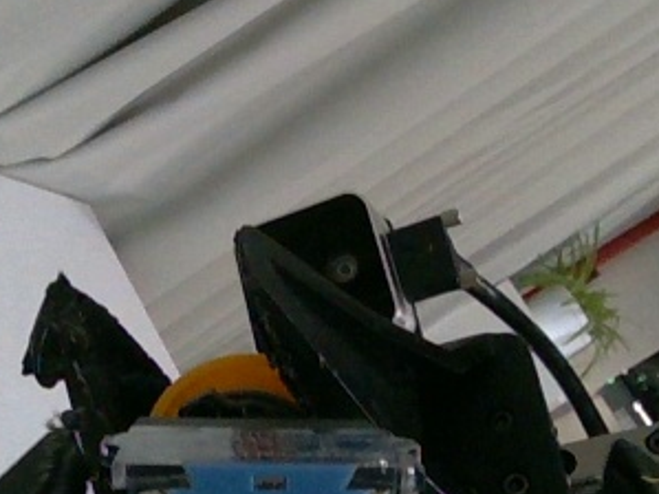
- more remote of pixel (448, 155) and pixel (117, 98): pixel (448, 155)
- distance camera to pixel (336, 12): 774 millimetres
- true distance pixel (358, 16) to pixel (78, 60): 254 millimetres
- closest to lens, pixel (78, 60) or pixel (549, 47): pixel (78, 60)
